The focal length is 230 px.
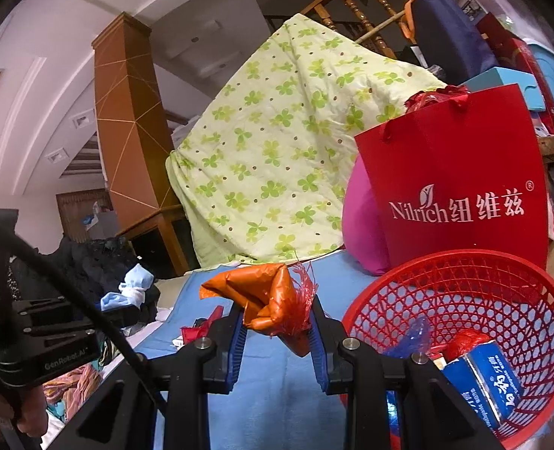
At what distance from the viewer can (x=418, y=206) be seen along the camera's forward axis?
329 mm

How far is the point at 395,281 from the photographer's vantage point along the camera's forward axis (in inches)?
9.55

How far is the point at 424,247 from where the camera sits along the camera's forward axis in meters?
0.348

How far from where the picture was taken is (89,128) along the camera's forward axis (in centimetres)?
237.1

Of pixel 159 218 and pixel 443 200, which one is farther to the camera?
pixel 159 218

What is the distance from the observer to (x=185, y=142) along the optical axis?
1.325 m

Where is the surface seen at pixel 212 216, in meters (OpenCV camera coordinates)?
(-0.338, -0.047, 1.185)

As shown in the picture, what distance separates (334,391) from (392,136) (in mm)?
355

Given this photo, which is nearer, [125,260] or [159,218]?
[125,260]

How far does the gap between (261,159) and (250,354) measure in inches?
39.40

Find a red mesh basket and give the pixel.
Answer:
(458, 270)

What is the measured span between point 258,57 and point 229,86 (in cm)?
26.6

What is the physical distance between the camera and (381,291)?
0.795ft

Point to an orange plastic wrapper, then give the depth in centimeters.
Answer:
(266, 296), 10.9 centimeters

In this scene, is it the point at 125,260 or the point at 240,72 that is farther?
the point at 240,72

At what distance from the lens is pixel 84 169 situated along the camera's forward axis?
349.3 cm

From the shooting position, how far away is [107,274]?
0.693m

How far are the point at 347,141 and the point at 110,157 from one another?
1.408m

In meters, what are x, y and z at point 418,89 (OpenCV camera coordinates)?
(0.430, -0.423, 0.521)
